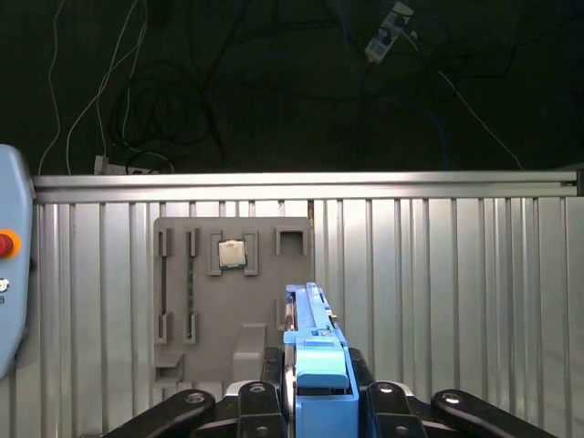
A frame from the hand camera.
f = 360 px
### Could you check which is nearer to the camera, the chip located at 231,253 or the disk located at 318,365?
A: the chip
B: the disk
B

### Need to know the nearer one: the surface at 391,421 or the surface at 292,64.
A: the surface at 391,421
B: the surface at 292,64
A

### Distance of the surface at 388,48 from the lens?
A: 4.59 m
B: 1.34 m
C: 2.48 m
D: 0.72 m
B

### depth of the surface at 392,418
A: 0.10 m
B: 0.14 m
A

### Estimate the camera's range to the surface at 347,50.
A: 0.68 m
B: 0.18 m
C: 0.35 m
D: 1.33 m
D

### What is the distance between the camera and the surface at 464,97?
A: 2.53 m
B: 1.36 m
B

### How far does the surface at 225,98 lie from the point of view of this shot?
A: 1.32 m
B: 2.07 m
A

